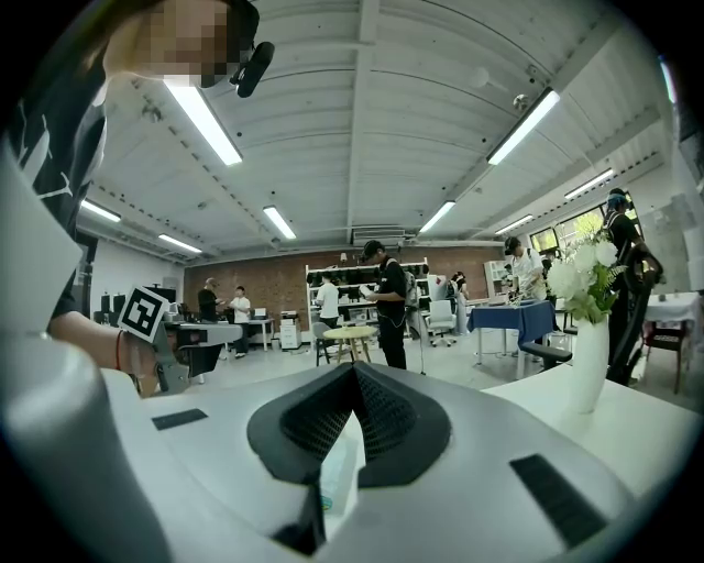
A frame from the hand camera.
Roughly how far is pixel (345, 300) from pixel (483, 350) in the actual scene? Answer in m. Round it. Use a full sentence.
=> The real-world distance between pixel (345, 300) and pixel (483, 350) is approximately 2.8 m.
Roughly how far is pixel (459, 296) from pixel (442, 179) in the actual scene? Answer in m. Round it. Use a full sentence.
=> The real-world distance between pixel (459, 296) and pixel (442, 179) is approximately 2.5 m.
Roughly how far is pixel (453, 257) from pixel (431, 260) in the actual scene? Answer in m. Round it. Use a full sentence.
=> The real-world distance between pixel (453, 257) and pixel (431, 260) is approximately 0.8 m.
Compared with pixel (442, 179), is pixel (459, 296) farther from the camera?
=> yes
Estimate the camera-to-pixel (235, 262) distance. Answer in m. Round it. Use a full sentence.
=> Relative to the camera, pixel (235, 262) sits at a depth of 4.3 m.
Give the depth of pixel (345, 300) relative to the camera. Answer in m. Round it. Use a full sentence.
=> Along the camera's viewing axis, pixel (345, 300) is 3.7 m out.
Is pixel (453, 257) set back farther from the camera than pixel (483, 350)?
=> yes
